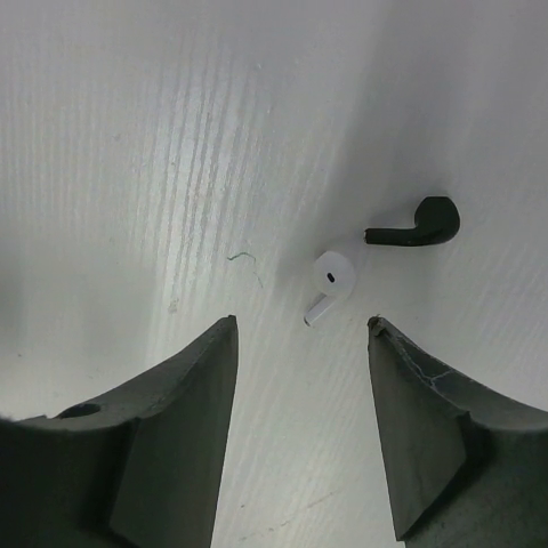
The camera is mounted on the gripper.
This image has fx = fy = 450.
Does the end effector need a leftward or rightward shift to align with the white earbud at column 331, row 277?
right
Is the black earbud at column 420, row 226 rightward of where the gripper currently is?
yes
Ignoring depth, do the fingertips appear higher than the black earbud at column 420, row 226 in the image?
no
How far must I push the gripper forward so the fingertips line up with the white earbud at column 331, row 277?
0.9 inches
